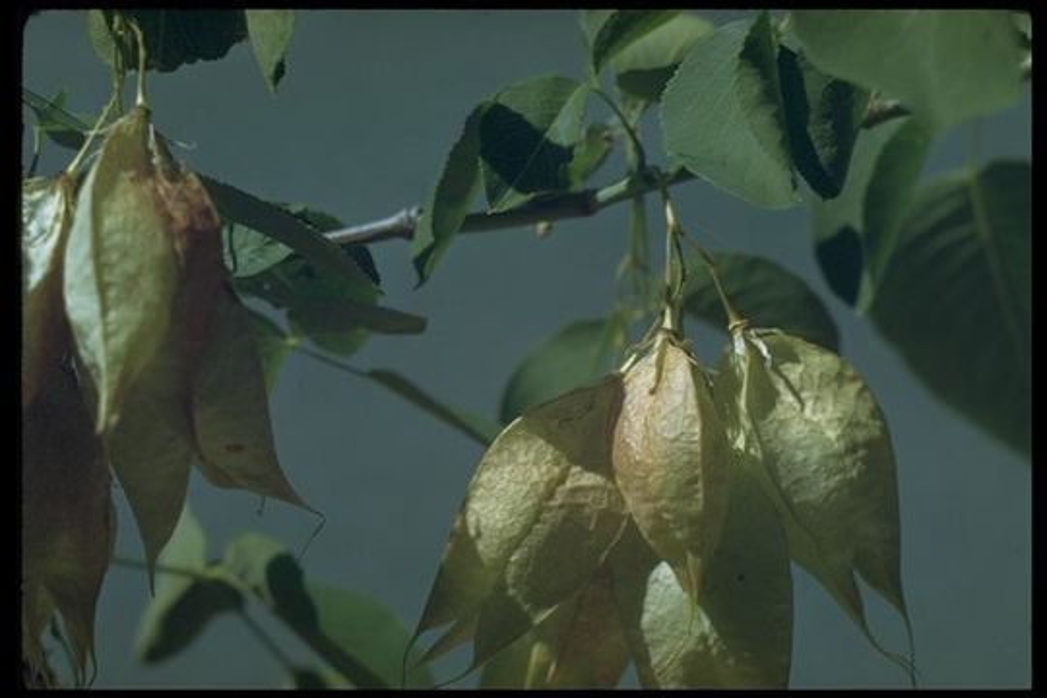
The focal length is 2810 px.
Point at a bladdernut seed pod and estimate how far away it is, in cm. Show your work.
Position in the image: (673, 458)
Edge pixels: (660, 330), (693, 598)
Span in the image = sqrt((693 - 660)^2 + (598 - 330)^2) = 270 px
Physical span: about 3.9 cm
Depth = focal length * physical span / span in the image = 2810 * 3.9 / 270 = 40.6 cm
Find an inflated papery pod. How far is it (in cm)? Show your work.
Position in the image: (817, 460)
Edge pixels: (759, 332), (902, 662)
Span in the image = sqrt((902 - 759)^2 + (662 - 332)^2) = 360 px
Physical span: about 5.3 cm
Depth = focal length * physical span / span in the image = 2810 * 5.3 / 360 = 41.4 cm
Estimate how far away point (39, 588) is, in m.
0.408
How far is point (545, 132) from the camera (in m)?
0.466
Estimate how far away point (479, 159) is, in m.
0.461
